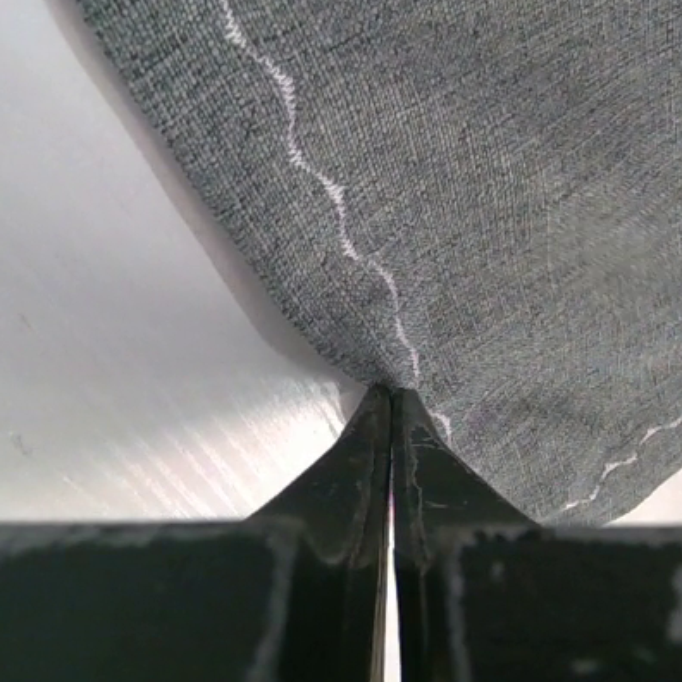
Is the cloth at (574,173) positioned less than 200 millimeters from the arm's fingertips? yep
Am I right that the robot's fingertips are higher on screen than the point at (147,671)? yep
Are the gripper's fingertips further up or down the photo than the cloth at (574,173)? down
